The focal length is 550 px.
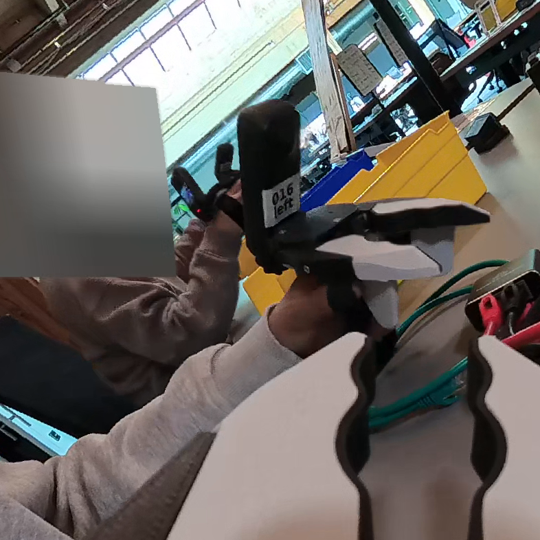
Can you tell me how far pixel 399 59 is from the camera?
403.7 centimetres

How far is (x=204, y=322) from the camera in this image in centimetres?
108.7

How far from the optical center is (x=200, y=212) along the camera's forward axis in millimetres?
1126

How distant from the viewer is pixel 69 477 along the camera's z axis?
0.49m

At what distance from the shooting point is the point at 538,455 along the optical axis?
0.258ft

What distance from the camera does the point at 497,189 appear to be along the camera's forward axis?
0.64m

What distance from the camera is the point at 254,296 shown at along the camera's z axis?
783 millimetres
